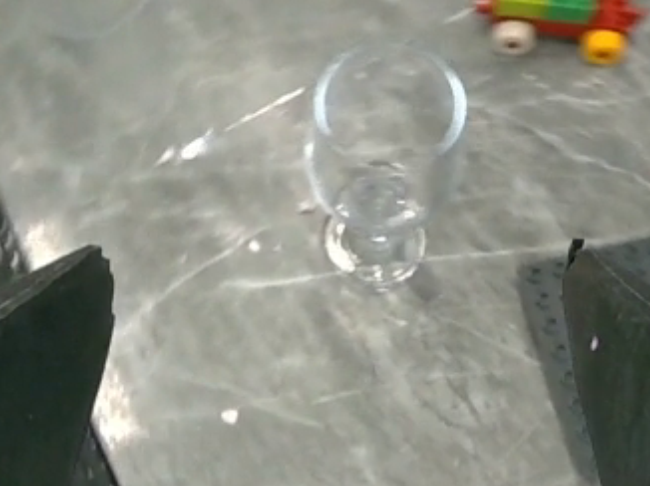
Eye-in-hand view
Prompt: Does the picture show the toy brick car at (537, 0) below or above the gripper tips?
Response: above

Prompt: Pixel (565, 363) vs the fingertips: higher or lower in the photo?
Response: lower

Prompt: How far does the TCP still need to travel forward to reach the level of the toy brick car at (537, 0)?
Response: around 34.6 cm

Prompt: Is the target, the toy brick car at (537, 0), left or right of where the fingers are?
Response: right

